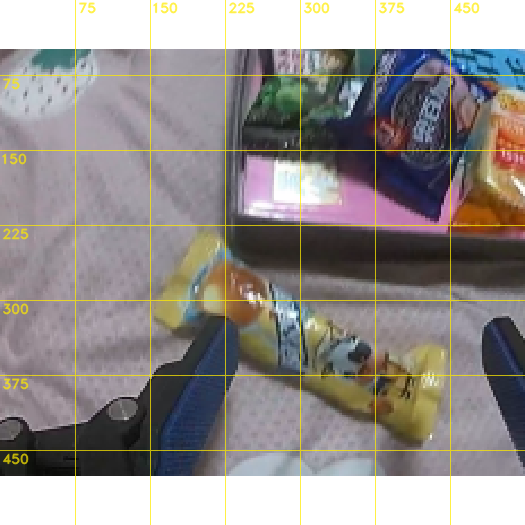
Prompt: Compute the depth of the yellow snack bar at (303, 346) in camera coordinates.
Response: Maybe 6.1 inches.

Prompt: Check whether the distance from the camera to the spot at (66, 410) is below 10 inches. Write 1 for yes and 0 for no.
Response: 1

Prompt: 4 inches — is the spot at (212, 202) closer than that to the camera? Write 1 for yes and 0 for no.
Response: 0

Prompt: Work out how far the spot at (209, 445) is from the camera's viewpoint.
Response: Depth: 6.2 inches.

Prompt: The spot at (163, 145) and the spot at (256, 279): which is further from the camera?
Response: The spot at (163, 145) sits farther back.

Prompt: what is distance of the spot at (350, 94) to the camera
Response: I'd say 7.7 inches.

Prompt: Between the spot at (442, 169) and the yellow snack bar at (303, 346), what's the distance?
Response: Around 4.2 inches.

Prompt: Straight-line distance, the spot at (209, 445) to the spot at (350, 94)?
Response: Close to 6.7 inches.

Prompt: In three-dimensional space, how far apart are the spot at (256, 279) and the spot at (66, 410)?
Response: About 3.8 inches apart.

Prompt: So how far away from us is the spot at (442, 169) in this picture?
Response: About 7.3 inches.

